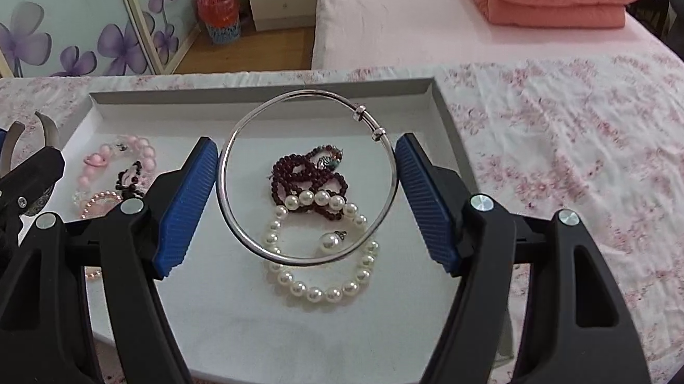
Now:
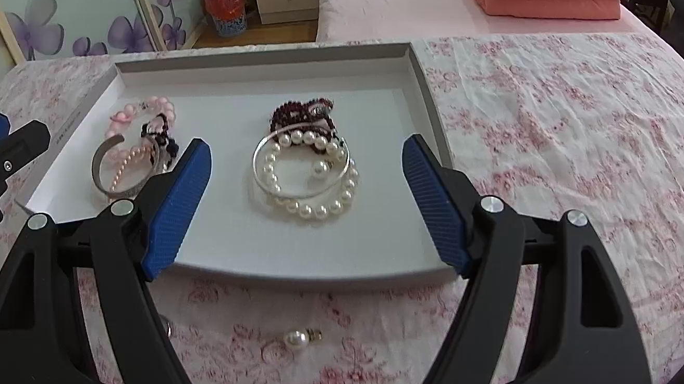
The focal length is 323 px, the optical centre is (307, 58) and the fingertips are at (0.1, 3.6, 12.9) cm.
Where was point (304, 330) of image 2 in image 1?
out of view
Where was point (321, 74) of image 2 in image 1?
[328, 113]
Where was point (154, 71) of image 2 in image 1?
[132, 104]
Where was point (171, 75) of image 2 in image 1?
[152, 110]
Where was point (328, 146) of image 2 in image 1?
[345, 208]
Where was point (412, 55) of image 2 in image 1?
[436, 92]
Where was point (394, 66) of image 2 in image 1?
[414, 104]
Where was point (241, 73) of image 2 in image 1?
[231, 110]
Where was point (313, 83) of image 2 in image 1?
[317, 123]
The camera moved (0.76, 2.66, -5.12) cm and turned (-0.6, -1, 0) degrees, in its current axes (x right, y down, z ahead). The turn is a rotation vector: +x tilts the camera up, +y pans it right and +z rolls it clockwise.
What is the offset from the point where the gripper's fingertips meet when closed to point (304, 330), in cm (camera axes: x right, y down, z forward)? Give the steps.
Match in image 1: out of view, so can't triangulate
Estimated depth ≈ 12.7 cm
Right of the camera ≈ -0.2 cm
Down from the camera ≈ 14.7 cm
Offset = (right, down, depth) − fingertips = (-0.2, 14.7, 12.7) − (0.1, 3.6, 12.9) = (-0.3, 11.1, -0.2) cm
Would closing now pinch that exact spot? no
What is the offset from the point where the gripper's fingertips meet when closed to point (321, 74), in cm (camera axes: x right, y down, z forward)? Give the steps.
Match in image 1: (328, 113)
Lens distortion: small
Corrected for the turn = (328, 113) rotated by (0.6, 1, 0) degrees = (334, 110)
Parallax in y = 110 − 74 = 36 px
Pixels from centre = 110 − 58 = 52 px
Depth = (focal length × move down − pixels from centre × move ahead) ÷ parallax = (323 × 2.66 − 52 × (-5.12)) ÷ 36 = (859.18 − (-266.24)) ÷ 36 = 1125.42 ÷ 36 = 31.3 cm
Right of the camera = (x − centre x) × depth ÷ focal length = (321 − 307) × 31.3 ÷ 323 = 1.4 cm
Down from the camera = (y − centre y) × depth ÷ focal length = (74 − 58) × 31.3 ÷ 323 = 1.6 cm
Offset = (right, down, depth) − fingertips = (1.4, 1.6, 31.3) − (0.1, 3.6, 12.9) = (1.3, -2.0, 18.4) cm
Would closing now pinch that exact spot? no
